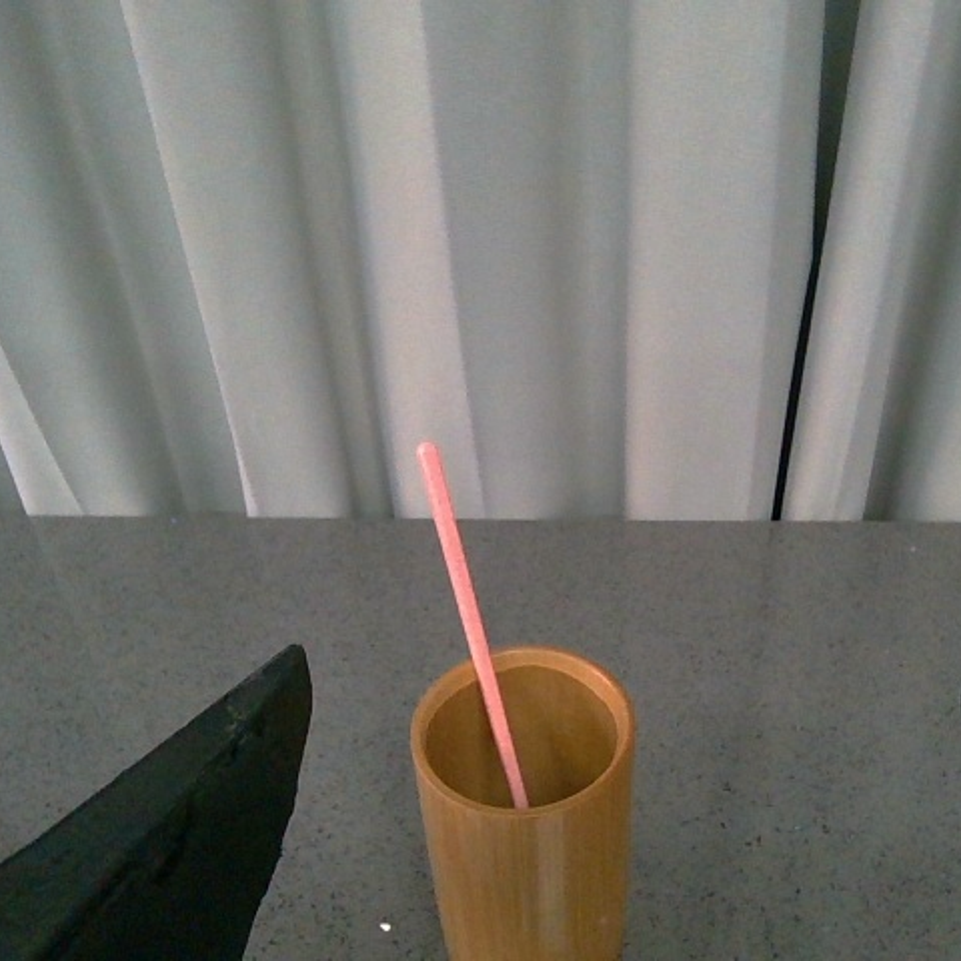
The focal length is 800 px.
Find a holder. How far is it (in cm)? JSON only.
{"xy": [525, 863], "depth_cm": 26.6}
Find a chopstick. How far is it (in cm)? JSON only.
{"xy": [471, 623], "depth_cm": 31.4}
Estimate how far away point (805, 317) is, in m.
0.607
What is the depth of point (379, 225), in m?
0.544
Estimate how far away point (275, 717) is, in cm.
8.7
